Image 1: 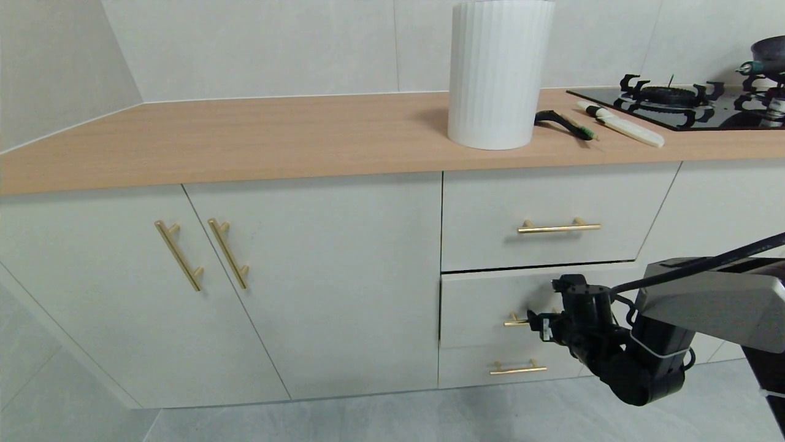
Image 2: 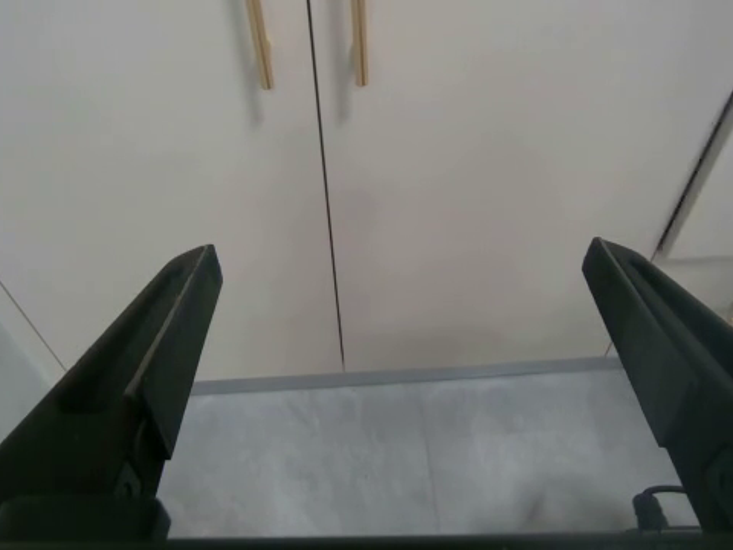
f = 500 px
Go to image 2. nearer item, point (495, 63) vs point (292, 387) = Point (495, 63).
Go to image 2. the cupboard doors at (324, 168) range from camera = 49.6 centimeters.
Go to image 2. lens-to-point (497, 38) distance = 42.0 centimeters.
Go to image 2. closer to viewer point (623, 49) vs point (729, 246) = Point (623, 49).
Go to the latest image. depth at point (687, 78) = 46.0 centimeters.
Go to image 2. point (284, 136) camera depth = 46.7 centimeters.
